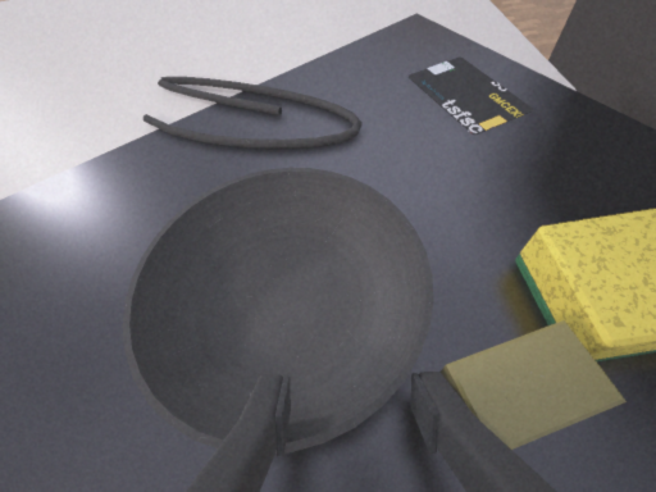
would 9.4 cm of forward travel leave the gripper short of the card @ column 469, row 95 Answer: yep
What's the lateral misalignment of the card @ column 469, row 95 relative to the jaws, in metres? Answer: From here, 0.103 m right.
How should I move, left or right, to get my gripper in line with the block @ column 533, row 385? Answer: Right, I think.
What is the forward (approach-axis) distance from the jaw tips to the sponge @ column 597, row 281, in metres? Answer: 0.014 m.
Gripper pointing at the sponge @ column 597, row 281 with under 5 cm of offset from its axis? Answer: nope
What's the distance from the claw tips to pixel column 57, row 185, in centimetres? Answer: Distance is 25.2 cm.
